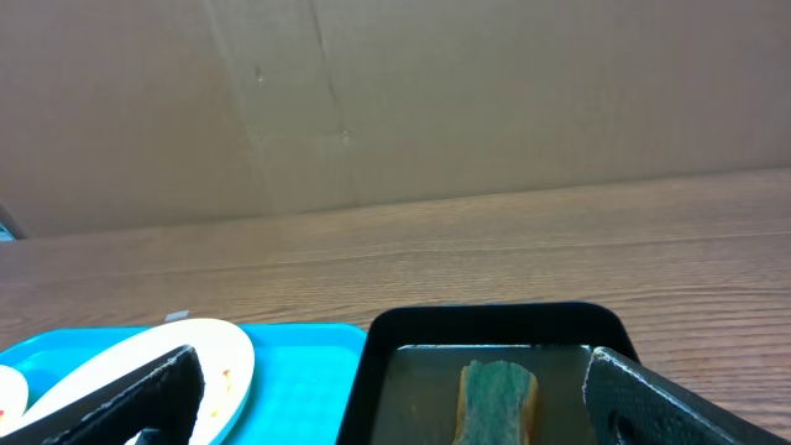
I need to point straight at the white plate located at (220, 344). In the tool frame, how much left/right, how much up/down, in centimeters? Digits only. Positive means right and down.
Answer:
-16.1, 18.7
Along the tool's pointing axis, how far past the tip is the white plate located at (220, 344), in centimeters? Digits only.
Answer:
21.7
